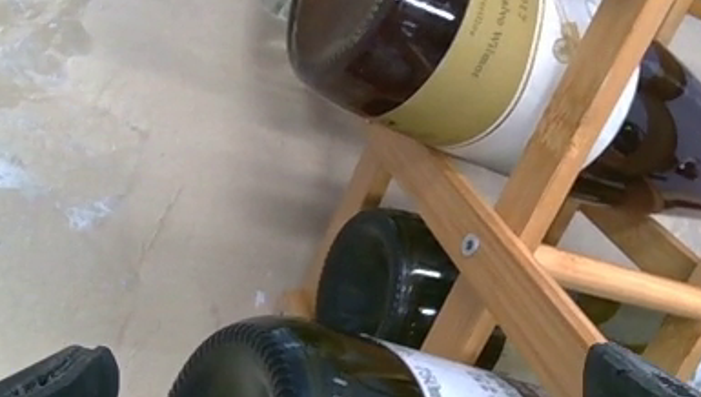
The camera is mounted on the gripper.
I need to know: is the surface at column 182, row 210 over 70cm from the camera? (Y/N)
N
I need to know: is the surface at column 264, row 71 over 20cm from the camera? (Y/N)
Y
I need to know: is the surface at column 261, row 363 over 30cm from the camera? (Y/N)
N
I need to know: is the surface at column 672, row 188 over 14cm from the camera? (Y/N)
Y
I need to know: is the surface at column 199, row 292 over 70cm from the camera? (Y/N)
N
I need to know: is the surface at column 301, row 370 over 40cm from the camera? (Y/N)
N
